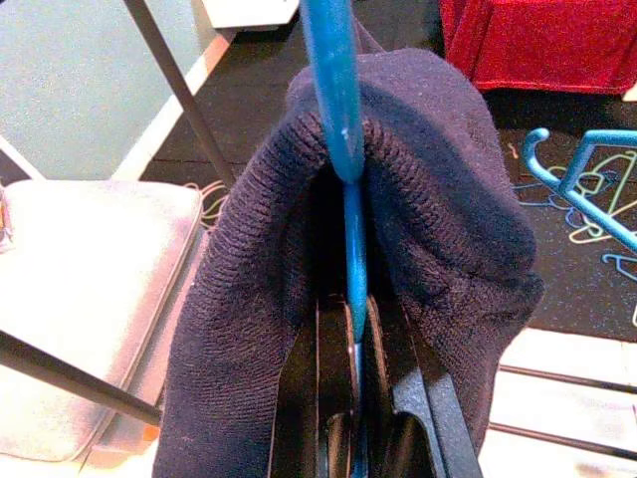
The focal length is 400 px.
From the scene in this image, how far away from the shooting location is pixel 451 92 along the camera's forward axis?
0.368 ft

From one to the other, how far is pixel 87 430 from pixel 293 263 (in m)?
0.691

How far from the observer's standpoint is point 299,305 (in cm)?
9.1

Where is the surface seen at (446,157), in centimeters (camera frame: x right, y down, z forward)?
(2.6, -1.5, 8.2)

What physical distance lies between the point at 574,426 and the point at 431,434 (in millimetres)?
943

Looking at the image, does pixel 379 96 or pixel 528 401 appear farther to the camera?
pixel 528 401

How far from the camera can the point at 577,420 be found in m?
0.791

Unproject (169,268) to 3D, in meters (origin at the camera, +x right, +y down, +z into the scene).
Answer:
(-0.284, 0.069, 0.781)

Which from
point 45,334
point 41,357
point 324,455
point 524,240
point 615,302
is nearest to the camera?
point 324,455

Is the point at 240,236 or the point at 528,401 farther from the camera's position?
the point at 528,401

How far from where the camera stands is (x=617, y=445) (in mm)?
759

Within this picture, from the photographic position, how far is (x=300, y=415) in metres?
0.065

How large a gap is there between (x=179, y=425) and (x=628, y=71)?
130.2 centimetres

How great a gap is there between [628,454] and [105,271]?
38.49 inches

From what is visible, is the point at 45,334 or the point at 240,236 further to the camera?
the point at 45,334

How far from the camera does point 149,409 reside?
423 mm

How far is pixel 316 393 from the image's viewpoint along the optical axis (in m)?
0.068

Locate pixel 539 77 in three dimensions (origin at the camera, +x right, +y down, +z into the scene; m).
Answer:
(0.596, -0.413, 1.067)

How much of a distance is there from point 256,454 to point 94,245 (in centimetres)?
79.3

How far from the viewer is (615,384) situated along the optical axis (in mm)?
797

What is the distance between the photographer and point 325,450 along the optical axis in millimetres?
62

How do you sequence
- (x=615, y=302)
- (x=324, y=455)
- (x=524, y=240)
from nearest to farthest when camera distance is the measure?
(x=324, y=455) → (x=524, y=240) → (x=615, y=302)

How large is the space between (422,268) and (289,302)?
0.030 metres
